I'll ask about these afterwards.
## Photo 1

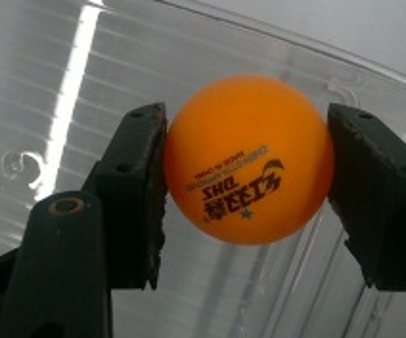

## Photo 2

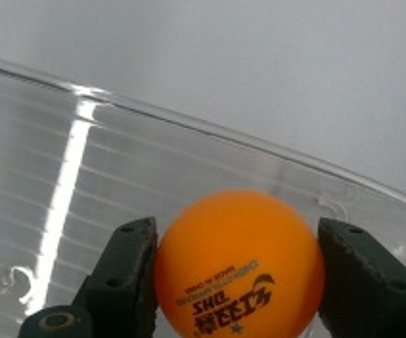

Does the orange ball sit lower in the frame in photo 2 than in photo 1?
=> yes
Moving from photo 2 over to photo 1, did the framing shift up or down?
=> down
